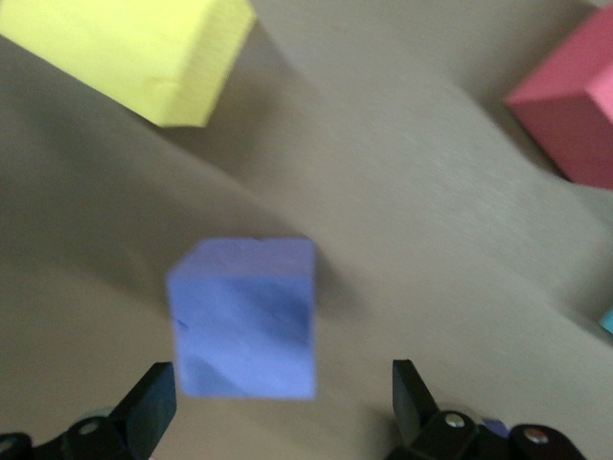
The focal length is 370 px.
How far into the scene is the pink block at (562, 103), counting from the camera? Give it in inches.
5.8 inches
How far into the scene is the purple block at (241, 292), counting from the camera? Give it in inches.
6.0 inches
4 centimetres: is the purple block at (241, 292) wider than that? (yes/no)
yes
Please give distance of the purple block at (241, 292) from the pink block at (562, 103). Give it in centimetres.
15.1 centimetres
